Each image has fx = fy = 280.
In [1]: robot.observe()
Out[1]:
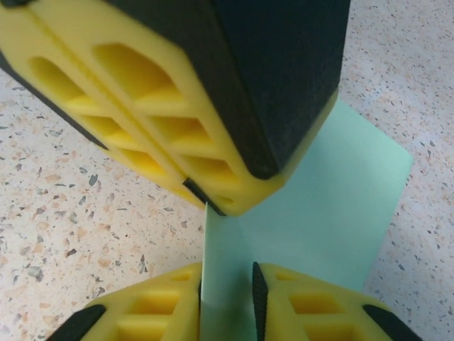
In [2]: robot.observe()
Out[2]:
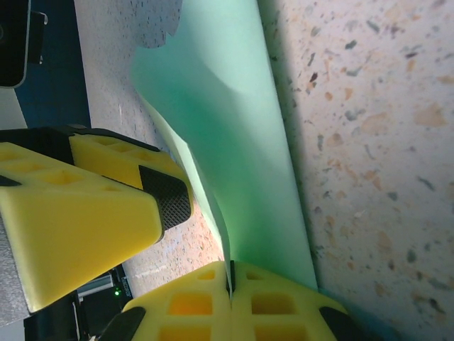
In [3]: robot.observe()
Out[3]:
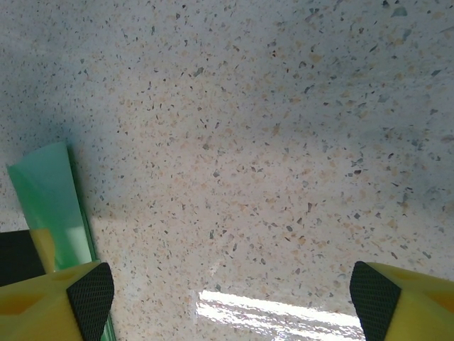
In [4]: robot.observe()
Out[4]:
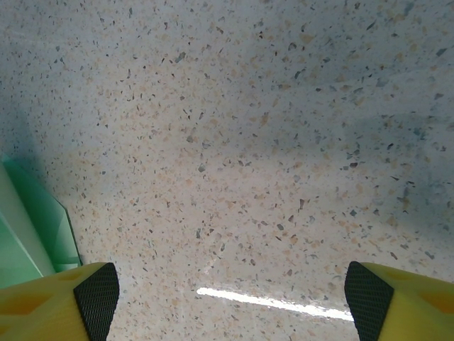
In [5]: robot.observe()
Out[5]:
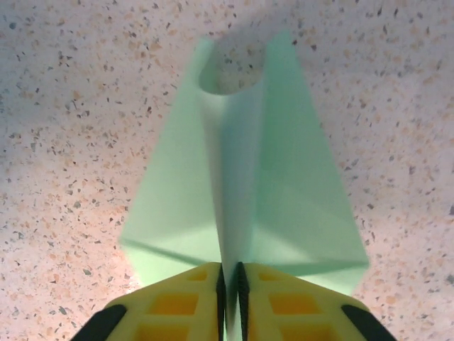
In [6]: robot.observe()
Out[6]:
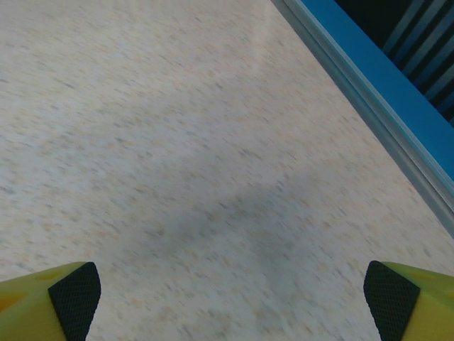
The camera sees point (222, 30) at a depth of 30.6 centimeters.
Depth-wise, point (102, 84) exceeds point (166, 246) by 6.7 centimeters.
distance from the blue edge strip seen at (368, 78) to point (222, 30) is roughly 16.5 centimeters
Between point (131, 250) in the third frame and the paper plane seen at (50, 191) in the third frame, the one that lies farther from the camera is the paper plane seen at (50, 191) in the third frame.
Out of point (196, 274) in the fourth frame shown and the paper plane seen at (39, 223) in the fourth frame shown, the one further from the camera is the paper plane seen at (39, 223) in the fourth frame shown.
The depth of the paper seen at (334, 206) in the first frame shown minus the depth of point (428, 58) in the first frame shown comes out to -9.6 centimeters.
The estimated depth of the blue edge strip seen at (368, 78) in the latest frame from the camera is 28.5 centimeters.
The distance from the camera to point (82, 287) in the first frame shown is 9.8 centimeters.
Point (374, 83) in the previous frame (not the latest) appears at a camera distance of 11.8 centimeters.
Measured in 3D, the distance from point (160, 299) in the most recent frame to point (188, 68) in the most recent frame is 20.8 centimeters.
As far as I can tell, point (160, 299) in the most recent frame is 17.3 centimeters from the camera.
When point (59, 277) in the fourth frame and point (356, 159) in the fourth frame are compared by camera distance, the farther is point (356, 159) in the fourth frame.
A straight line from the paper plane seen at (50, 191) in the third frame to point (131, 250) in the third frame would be 10.2 centimeters long.
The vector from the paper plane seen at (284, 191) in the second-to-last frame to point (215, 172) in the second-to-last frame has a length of 3.3 centimeters.
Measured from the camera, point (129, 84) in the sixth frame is 25.7 centimeters away.
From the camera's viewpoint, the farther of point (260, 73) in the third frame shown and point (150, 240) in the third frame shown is point (150, 240) in the third frame shown.
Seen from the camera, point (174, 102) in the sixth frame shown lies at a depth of 25.1 centimeters.
